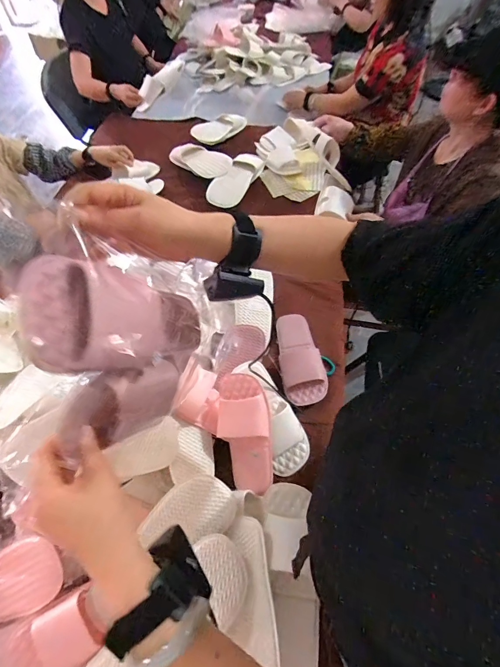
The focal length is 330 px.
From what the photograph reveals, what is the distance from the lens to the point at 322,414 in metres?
0.72

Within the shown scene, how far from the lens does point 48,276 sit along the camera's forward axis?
265 millimetres

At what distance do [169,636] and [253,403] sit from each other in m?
0.40

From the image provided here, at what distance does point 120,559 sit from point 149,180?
3.885 feet

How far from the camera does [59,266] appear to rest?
279 millimetres

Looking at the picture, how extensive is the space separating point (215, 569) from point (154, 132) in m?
1.52

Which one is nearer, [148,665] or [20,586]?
[148,665]

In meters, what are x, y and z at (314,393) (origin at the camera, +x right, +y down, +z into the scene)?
(0.142, 0.132, 0.737)

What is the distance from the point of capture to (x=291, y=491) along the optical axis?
2.009 ft

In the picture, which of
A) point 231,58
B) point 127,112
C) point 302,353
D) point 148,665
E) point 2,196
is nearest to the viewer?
point 148,665

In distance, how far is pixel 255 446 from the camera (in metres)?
0.64

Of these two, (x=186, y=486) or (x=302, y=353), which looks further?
(x=302, y=353)

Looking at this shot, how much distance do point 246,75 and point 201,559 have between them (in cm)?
214.3

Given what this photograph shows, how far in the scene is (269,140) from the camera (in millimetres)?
1222

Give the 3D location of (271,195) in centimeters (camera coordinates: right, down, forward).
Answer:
(7.3, -47.4, 114.8)

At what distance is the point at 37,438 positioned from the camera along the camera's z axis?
541mm

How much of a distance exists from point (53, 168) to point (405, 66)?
4.612 feet

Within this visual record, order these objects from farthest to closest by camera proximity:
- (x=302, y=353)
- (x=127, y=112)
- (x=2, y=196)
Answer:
(x=127, y=112) > (x=2, y=196) > (x=302, y=353)

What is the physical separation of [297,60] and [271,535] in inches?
89.33

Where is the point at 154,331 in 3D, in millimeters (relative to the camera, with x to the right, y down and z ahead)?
(-91, -2, 318)

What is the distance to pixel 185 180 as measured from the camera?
1225 millimetres

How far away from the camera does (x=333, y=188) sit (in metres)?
0.93

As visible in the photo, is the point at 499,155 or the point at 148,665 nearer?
the point at 148,665
